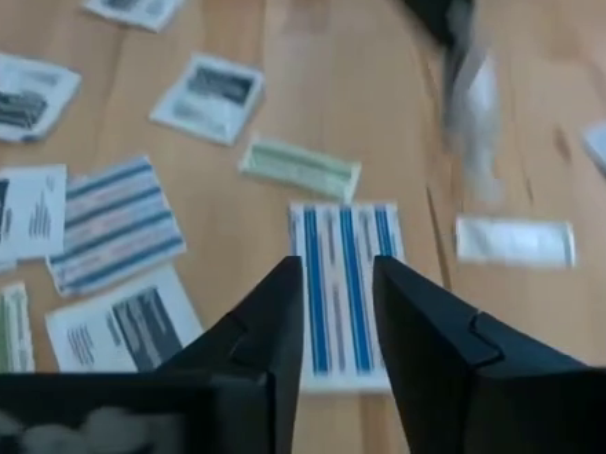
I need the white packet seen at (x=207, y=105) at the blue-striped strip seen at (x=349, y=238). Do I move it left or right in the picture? right
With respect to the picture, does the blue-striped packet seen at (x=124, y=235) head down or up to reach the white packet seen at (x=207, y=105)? up
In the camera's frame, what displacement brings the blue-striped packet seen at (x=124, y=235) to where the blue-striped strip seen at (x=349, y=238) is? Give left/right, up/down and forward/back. 10.7 centimetres to the right, then 0.2 centimetres down, then 0.6 centimetres forward
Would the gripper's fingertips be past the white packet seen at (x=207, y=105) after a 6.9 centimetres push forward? no
